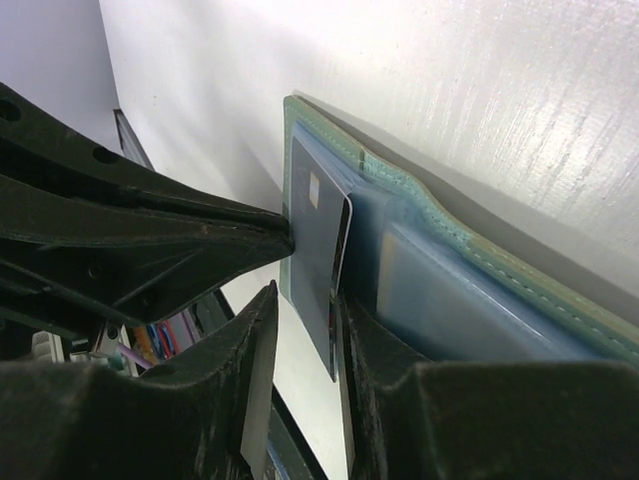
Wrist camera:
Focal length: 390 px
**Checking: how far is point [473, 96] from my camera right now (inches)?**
Approximately 3 in

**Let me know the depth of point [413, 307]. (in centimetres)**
Approximately 11 cm

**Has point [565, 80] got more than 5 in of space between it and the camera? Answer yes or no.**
No

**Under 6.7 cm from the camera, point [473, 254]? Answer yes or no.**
No

